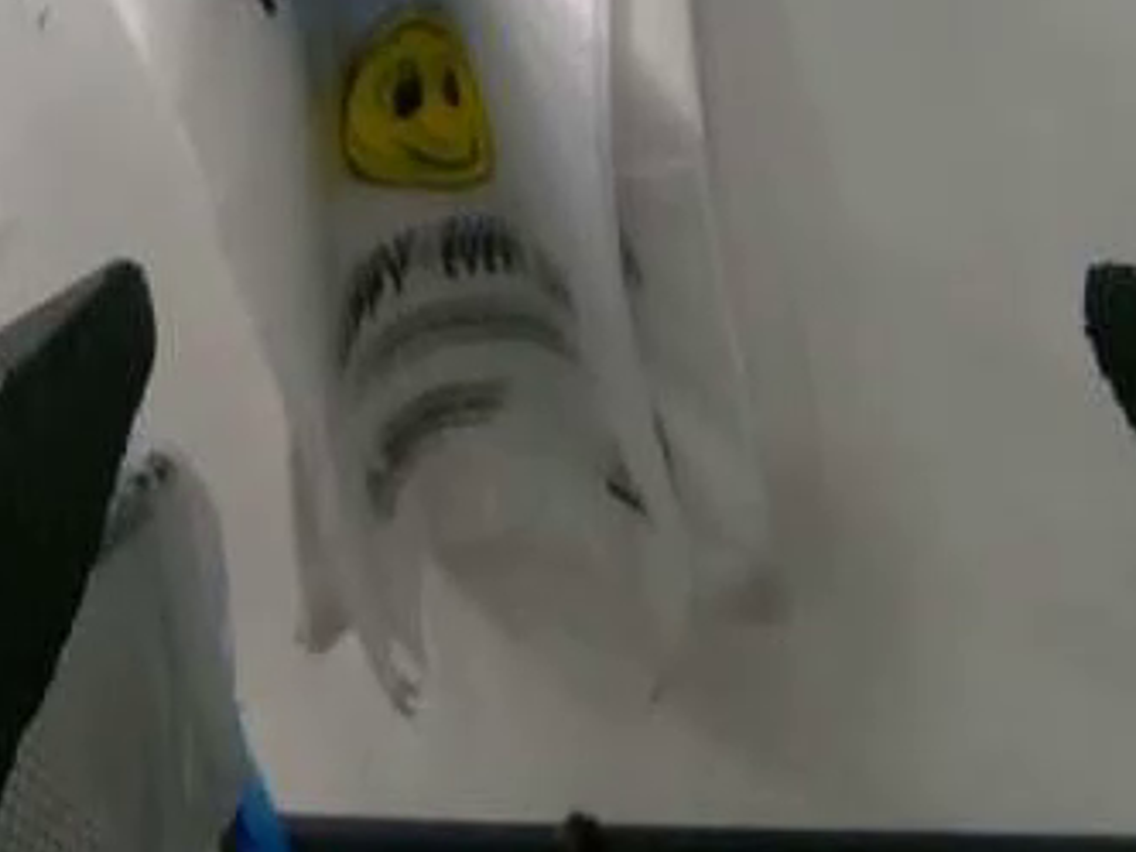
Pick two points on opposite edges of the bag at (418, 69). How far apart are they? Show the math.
Real size ≈ 19.0 cm
Edges: (175, 109), (688, 26)
Size in pixels = √((688 - 175)² + (109 - 26)²) = 520 px
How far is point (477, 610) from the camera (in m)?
0.600
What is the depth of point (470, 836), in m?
0.652
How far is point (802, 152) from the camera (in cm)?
45.6
